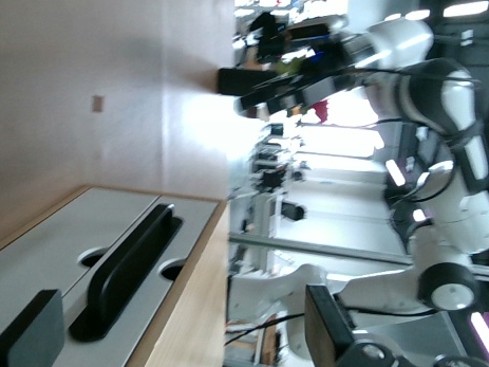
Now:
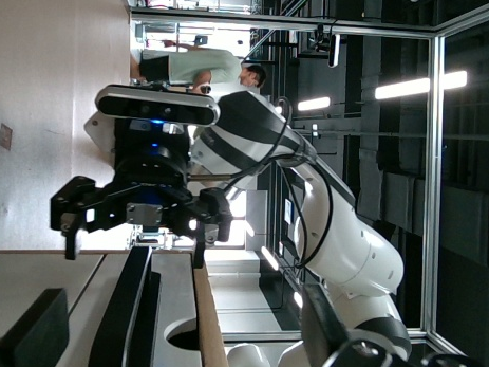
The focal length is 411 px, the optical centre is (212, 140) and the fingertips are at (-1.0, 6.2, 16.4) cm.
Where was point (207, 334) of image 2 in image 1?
[182, 273]
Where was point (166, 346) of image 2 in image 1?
[154, 276]
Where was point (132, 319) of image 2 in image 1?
[123, 260]
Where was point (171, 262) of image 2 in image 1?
[200, 208]
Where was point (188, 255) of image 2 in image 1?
[217, 202]
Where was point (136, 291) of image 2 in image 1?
[138, 239]
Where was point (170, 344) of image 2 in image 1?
[160, 274]
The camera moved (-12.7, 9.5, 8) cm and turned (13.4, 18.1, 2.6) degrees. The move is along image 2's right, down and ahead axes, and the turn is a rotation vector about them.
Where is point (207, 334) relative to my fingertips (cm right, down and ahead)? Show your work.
Same point in image 1: (182, 273)
Lens distortion: small
Corrected for the turn = (182, 273) rotated by (-13.4, -18.1, -2.6) degrees = (41, 413)
Disparity in x = 41 - 207 = -166 px
Pixels from centre = 41 - 212 = -171 px
Depth = (focal length × move right - pixels from centre × move ahead) / disparity = (411 × (-12.7) - (-171) × 8) / (-166) = (-5219.7 - (-1368)) / (-166) = -3851.7 / (-166) = 23.2 cm
Right of the camera ≈ -0.3 cm
Down from the camera ≈ 11.1 cm
From the fingertips = (right, down, depth) - fingertips = (-0.3, 11.1, 23.2) - (-1.0, 6.2, 16.4) = (0.7, 4.9, 6.8) cm
Between the fingers? no
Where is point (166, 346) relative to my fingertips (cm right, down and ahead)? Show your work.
Same point in image 1: (154, 276)
Lens distortion: small
Corrected for the turn = (154, 276) rotated by (-13.4, -18.1, -2.6) degrees = (3, 424)
Disparity in x = 3 - 166 = -163 px
Pixels from centre = 3 - 212 = -209 px
Depth = (focal length × move right - pixels from centre × move ahead) / disparity = (411 × (-12.7) - (-209) × 8) / (-163) = (-5219.7 - (-1672)) / (-163) = -3547.7 / (-163) = 21.8 cm
Right of the camera = (x - centre x) × depth / focal length = (166 - 212) × 21.8 / 411 = -2.4 cm
Down from the camera = (y - centre y) × depth / focal length = (346 - 140) × 21.8 / 411 = 10.9 cm
From the fingertips = (right, down, depth) - fingertips = (-2.4, 10.9, 21.8) - (-1.0, 6.2, 16.4) = (-1.4, 4.7, 5.4) cm
Between the fingers? no
